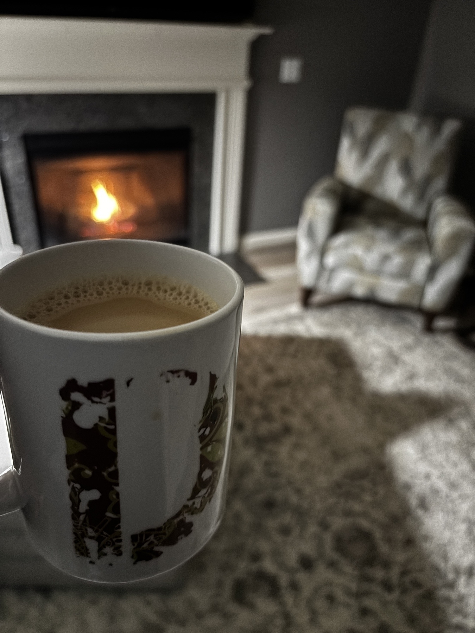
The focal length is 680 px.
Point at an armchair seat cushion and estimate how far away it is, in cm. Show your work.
Pixel: (380, 250)
Opposite edges: (325, 243), (429, 255)
Size in the image = sqrt((429 - 325)^2 + (255 - 243)^2) = 105 px
Actual size: about 50.8 cm
Distance from the camera = focal length * actual size / size in the image = 680 * 50.8 / 105 = 329.0 cm
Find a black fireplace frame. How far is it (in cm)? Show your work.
Pixel: (108, 147)
Opposite edges: (26, 154), (189, 153)
Size in the image = sqrt((189 - 26)^2 + (154 - 153)^2) = 163 px
Actual size: about 88.3 cm
Distance from the camera = focal length * actual size / size in the image = 680 * 88.3 / 163 = 368.4 cm
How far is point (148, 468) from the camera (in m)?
1.11
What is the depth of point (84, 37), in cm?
329.3
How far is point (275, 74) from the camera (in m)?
3.99
